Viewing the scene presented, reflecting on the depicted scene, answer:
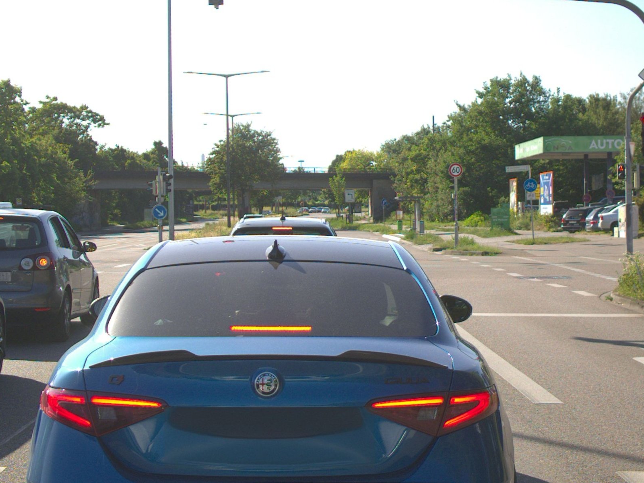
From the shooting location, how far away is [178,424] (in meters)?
4.60

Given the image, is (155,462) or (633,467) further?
(633,467)

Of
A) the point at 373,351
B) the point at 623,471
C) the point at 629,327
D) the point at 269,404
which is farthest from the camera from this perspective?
the point at 629,327

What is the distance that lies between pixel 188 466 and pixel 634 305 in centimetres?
1969

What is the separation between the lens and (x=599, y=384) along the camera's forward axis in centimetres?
1278

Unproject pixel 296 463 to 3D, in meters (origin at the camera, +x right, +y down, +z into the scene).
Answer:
(-0.09, 0.74, 4.62)

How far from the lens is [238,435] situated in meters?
4.51

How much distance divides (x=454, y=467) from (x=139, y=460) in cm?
105

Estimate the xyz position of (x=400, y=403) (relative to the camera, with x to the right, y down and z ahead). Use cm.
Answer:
(26, 53, 458)

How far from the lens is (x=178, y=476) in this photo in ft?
15.1

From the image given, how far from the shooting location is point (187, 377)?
4.58 metres

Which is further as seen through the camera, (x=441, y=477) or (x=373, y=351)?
(x=373, y=351)

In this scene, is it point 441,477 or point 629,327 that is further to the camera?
point 629,327

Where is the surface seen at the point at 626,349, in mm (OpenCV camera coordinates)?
(3572, 1255, 16172)

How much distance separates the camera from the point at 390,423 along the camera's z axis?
4603 millimetres

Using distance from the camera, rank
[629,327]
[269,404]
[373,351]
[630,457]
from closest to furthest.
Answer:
[269,404] → [373,351] → [630,457] → [629,327]

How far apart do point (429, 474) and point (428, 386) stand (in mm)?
293

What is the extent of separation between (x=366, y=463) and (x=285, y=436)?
0.29m

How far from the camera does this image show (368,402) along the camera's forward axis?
4566 mm

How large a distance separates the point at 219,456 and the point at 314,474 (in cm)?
32

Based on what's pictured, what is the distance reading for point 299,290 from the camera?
5037 mm

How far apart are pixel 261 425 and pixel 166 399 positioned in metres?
0.33

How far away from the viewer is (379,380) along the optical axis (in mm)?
4577
